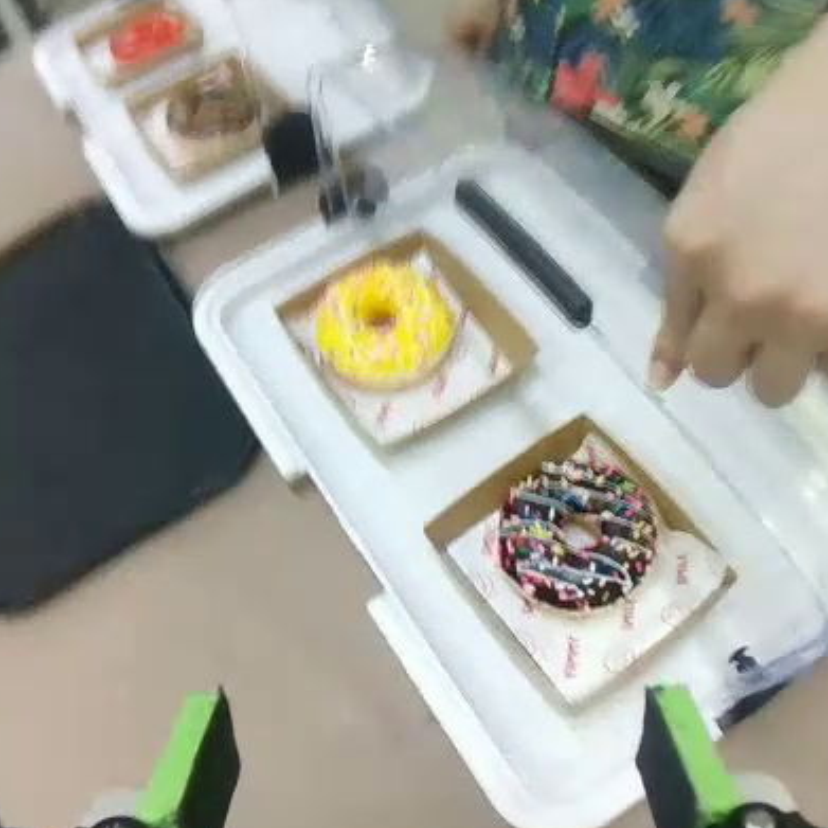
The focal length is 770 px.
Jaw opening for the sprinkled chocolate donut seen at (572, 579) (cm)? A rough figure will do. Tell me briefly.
8cm or so.
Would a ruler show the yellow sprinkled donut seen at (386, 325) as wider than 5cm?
Yes.
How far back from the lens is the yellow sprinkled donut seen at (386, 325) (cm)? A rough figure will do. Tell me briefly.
Around 49cm.
